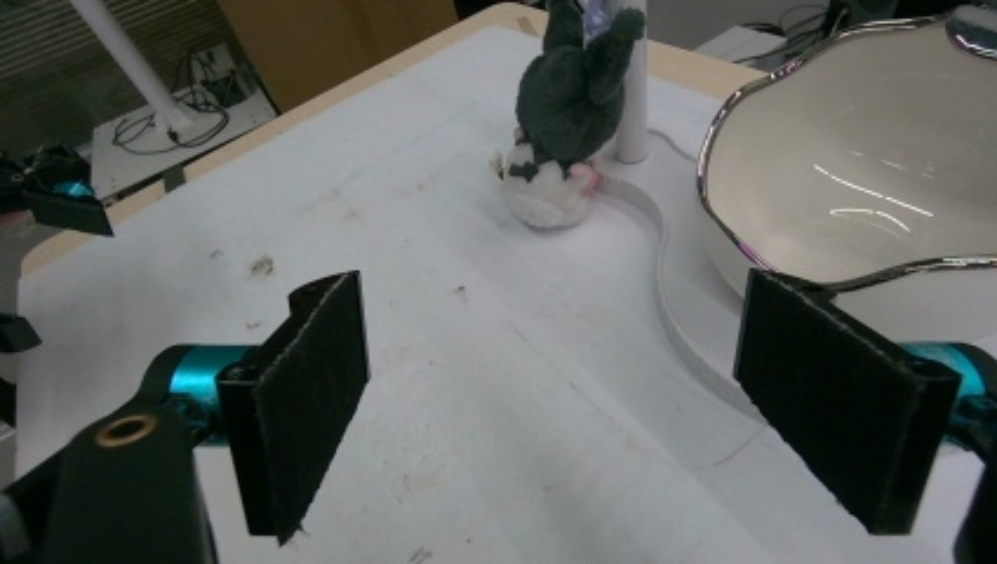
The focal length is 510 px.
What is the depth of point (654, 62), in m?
0.47
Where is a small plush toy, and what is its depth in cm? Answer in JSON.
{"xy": [570, 102], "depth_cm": 26.2}
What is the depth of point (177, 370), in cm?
7.4
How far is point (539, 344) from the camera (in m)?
0.27
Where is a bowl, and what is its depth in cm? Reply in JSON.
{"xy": [850, 153], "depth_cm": 23.9}
